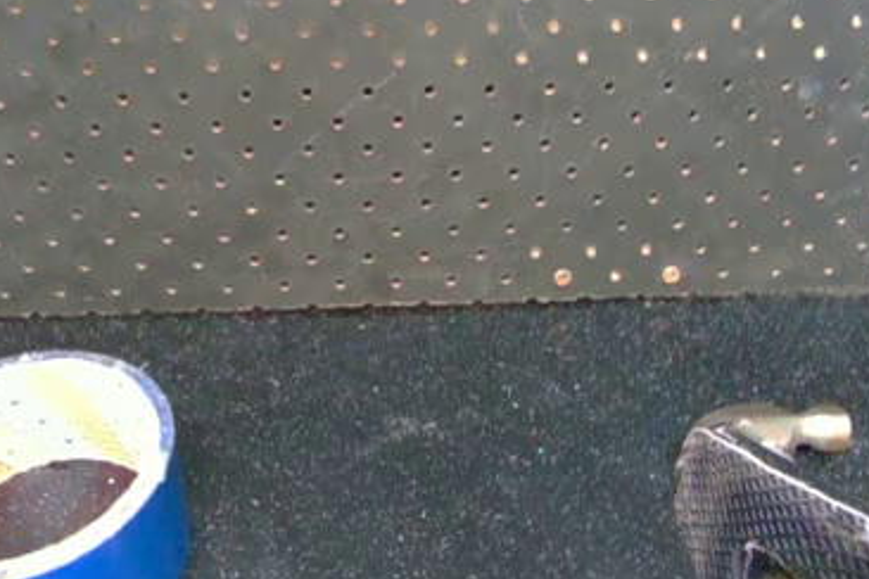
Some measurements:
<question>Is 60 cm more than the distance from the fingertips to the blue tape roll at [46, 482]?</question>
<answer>yes</answer>
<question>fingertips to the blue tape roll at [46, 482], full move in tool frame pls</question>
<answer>left by 10.9 cm, then down by 15.8 cm, then forward by 13.4 cm</answer>
